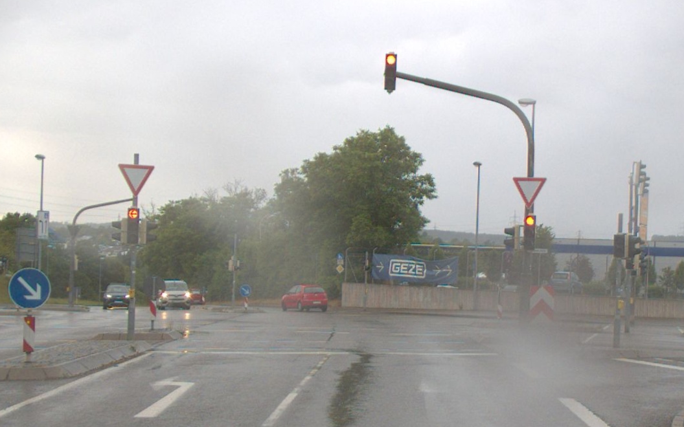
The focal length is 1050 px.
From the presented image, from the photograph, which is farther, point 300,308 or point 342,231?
point 342,231

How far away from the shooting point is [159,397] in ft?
43.6

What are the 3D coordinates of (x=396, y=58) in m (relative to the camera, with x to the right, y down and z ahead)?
(1.29, -3.50, 25.00)

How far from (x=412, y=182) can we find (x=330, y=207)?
593 centimetres

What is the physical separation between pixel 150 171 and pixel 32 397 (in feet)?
40.6

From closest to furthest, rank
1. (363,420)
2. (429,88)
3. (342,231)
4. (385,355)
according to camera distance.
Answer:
(363,420) < (385,355) < (429,88) < (342,231)

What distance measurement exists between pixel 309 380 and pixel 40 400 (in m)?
4.18

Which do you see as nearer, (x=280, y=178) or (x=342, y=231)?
(x=342, y=231)

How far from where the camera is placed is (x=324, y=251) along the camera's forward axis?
245 feet

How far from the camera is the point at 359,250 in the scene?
236ft

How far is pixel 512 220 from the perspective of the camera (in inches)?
862

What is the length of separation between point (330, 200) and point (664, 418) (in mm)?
65465

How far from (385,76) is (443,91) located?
1.47m

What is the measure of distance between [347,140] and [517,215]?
4397 cm

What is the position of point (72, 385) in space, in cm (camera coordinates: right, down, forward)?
(-405, 247, 1597)

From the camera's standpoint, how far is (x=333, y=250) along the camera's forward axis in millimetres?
70559

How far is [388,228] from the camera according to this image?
7030 cm

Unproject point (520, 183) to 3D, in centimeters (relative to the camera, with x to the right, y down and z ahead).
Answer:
(435, -70, 2539)

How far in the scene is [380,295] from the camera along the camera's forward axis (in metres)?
63.9

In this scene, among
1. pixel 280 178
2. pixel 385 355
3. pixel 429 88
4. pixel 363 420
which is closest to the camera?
pixel 363 420

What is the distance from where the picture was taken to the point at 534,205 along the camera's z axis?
25.3 metres

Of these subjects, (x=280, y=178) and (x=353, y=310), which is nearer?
(x=353, y=310)

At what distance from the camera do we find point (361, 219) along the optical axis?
2661 inches
